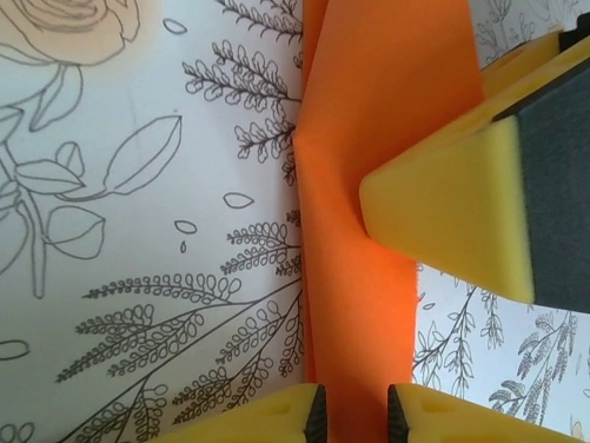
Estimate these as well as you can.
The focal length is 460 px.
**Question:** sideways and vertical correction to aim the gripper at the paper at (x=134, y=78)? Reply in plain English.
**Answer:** Shift 42 mm left and 61 mm up.

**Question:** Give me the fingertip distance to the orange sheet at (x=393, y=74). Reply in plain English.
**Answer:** The fingertips are 73 mm from the orange sheet at (x=393, y=74).

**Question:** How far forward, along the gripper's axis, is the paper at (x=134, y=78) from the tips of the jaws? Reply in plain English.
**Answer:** Roughly 21 mm ahead of the tips.

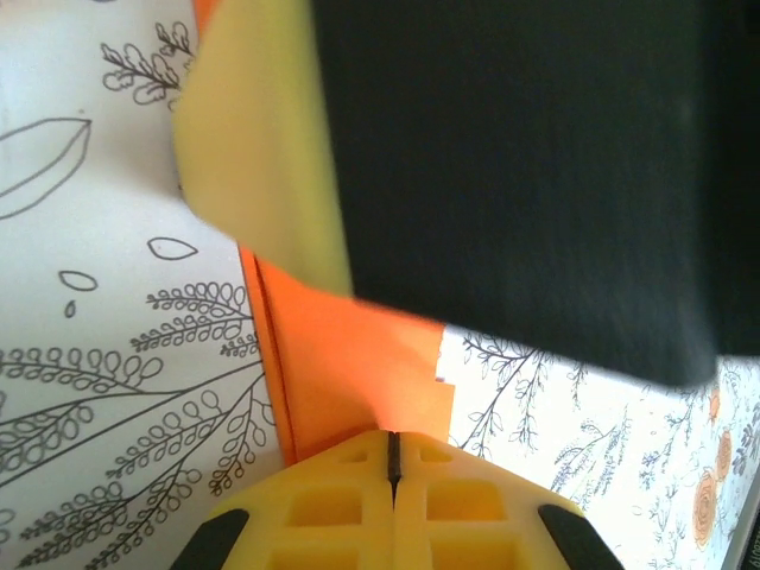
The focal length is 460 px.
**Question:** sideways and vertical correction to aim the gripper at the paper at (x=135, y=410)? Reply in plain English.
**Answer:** Shift 38 mm left and 26 mm up.

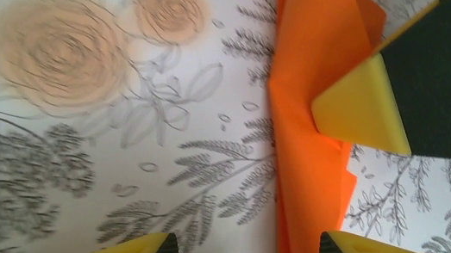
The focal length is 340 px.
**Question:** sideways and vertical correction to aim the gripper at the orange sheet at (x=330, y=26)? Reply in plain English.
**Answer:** Shift 34 mm right and 48 mm up.

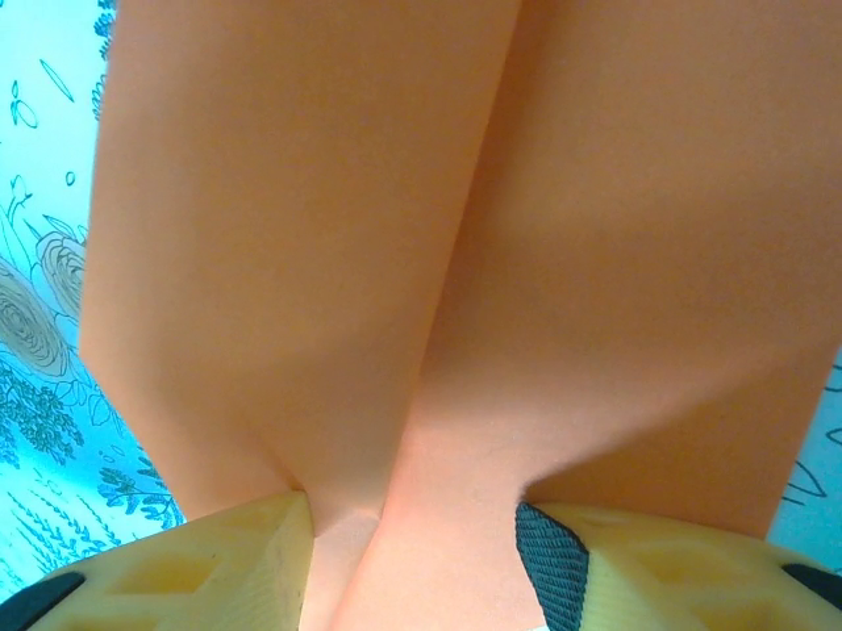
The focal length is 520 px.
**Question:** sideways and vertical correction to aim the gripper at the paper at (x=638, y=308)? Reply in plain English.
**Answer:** Shift 25 mm right and 46 mm up.

